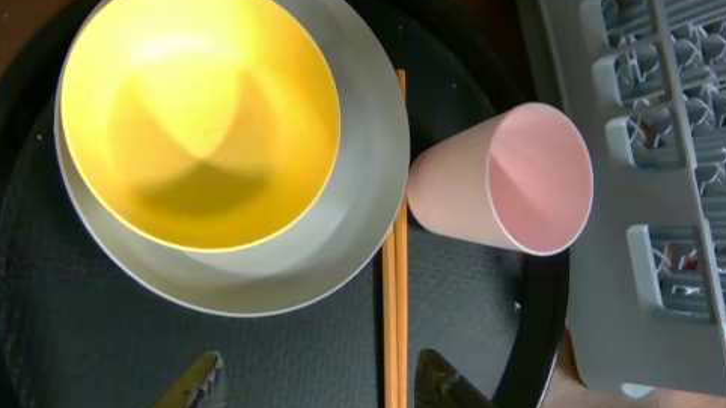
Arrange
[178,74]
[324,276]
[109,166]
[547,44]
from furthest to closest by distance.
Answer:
[547,44] > [324,276] > [178,74] > [109,166]

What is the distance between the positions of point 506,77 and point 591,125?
0.065 meters

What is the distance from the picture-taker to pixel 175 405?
0.069 m

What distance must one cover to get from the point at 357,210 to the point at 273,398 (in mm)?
118

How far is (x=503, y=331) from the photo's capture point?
354 mm

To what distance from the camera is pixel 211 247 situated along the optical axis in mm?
212

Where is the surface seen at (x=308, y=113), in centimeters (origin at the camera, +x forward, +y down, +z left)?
(25.1, -4.6, 2.9)

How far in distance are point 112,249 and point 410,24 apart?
0.230 metres

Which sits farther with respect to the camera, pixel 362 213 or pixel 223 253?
pixel 362 213

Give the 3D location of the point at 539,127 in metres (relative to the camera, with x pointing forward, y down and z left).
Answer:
(0.270, -0.041, -0.094)

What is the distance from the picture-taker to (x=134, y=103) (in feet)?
0.767

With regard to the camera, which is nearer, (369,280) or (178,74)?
(178,74)

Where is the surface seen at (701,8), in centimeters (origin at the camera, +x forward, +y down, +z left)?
(39.0, -14.9, -25.6)

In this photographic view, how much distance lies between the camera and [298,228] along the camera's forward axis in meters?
0.279

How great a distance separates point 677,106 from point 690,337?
0.473 ft

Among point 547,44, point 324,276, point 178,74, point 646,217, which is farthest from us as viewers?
point 547,44

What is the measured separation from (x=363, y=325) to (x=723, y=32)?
462 mm

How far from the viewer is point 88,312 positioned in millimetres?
223

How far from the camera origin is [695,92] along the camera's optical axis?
47.5cm

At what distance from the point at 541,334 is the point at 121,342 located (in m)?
0.279

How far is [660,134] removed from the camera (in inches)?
12.45

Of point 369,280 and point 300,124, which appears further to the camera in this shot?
point 369,280

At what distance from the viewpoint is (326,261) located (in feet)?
0.929
